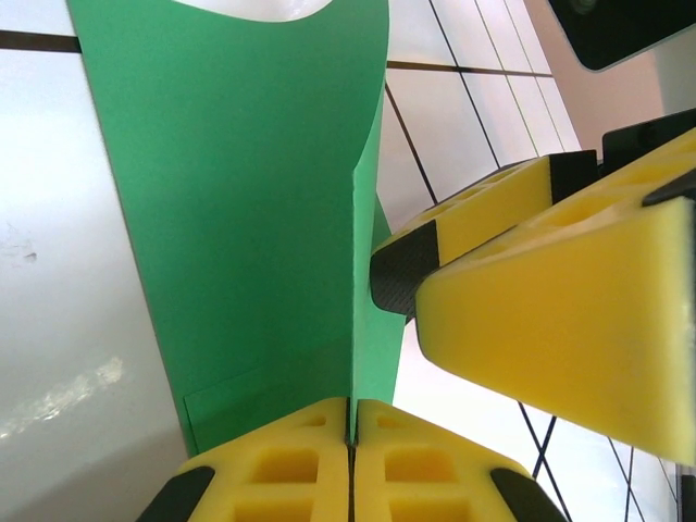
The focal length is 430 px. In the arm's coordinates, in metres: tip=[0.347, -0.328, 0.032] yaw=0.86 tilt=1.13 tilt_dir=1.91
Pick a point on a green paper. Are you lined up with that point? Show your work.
Green paper: pixel (235, 120)
Where the gripper would land if lowered vertically: (352, 420)
Offset right in the image: about -0.027 m
Offset up in the image: about 0.079 m
Image right, in the arm's axes = (cos(yaw), sin(yaw)) = (cos(0.86), sin(0.86)) = (0.652, 0.758)
Image up, in the arm's axes = (-sin(yaw), cos(yaw)) = (-0.758, 0.652)
Move = offset right * image right + offset up * image up = -0.027 * (0.652, 0.758) + 0.079 * (-0.758, 0.652) = (-0.077, 0.031) m
Target = tip + move = (0.347, -0.328) + (-0.077, 0.031) = (0.270, -0.297) m
Distance to move = sqrt((-0.077)^2 + 0.031^2) = 0.083 m
Lined up (within 0.02 m)? 0.083 >= 0.02, so no
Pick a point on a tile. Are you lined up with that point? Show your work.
Tile: pixel (90, 434)
Where the gripper would land if lowered vertically: (352, 420)
Offset right in the image: about -0.044 m
Offset up in the image: about -0.004 m
Image right, in the arm's axes = (cos(yaw), sin(yaw)) = (cos(0.86), sin(0.86)) = (0.652, 0.758)
Image up, in the arm's axes = (-sin(yaw), cos(yaw)) = (-0.758, 0.652)
Move = offset right * image right + offset up * image up = -0.044 * (0.652, 0.758) + (-0.004) * (-0.758, 0.652) = (-0.026, -0.036) m
Target = tip + move = (0.347, -0.328) + (-0.026, -0.036) = (0.321, -0.364) m
Distance to move = sqrt((-0.026)^2 + (-0.036)^2) = 0.044 m
Lined up (within 0.02 m)? 0.044 >= 0.02, so no
